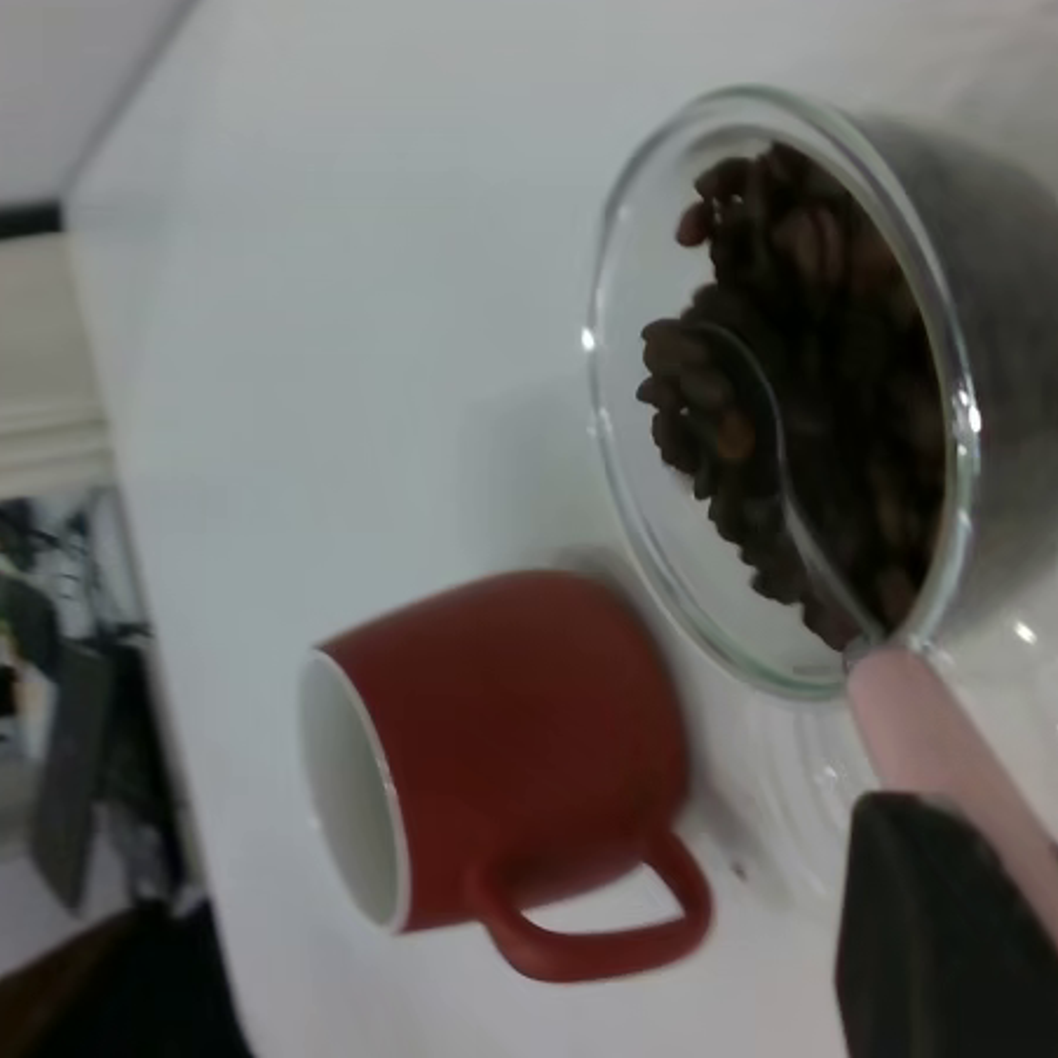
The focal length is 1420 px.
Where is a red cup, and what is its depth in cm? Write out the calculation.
Position in the image: (503, 775)
Edges: (471, 583), (529, 978)
Size in the image = sqrt((529 - 471)**2 + (978 - 583)**2) = 399 px
Actual size ~ 10.5 cm
Distance from the camera = focal length * actual size / size in the image = 1420 * 10.5 / 399 = 37.4 cm
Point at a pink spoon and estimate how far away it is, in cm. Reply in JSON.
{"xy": [962, 775], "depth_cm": 12.8}
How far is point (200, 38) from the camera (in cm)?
63.5
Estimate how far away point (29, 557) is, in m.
1.960
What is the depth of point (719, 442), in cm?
23.1
